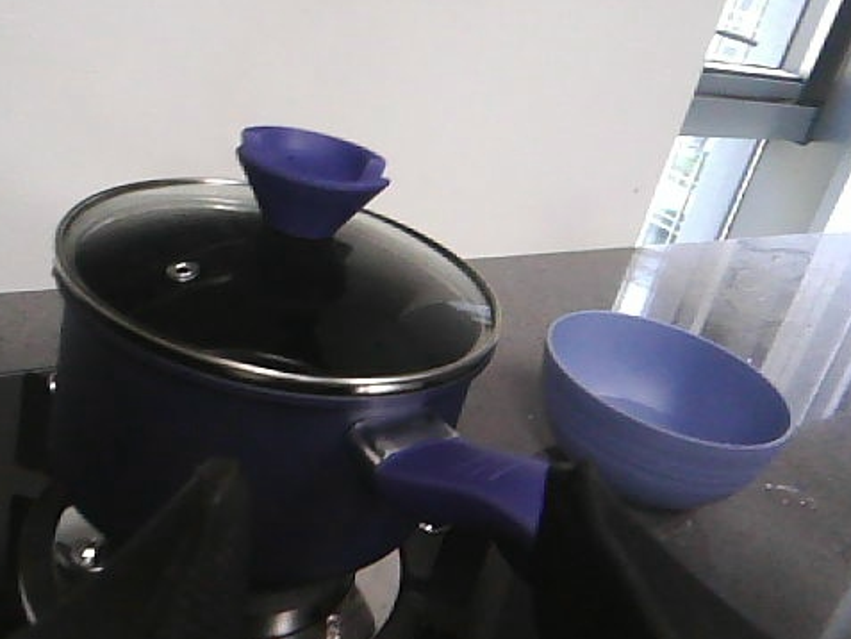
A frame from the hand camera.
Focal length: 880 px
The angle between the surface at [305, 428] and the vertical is 1°.
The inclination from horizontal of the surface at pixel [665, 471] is 76°.
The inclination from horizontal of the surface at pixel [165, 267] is 10°.
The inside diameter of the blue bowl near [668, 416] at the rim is 14.0 cm.
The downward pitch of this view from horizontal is 27°.
